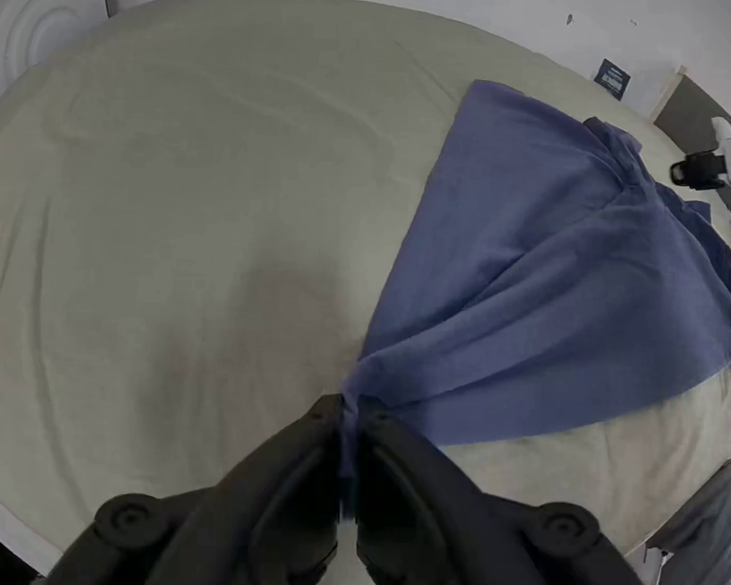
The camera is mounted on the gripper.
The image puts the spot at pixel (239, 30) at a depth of 31.4 cm.
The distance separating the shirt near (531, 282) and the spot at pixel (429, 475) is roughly 16.7 cm.
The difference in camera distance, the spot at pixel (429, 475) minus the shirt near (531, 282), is -12.5 cm.
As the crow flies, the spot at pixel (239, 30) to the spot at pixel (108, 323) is 45.9 cm.
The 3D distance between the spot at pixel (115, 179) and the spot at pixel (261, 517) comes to 22.2 cm.
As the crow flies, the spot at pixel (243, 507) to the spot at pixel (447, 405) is 11.9 cm.
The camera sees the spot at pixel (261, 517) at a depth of 5.1 cm.
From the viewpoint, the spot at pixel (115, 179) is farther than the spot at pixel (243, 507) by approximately 10.1 cm.
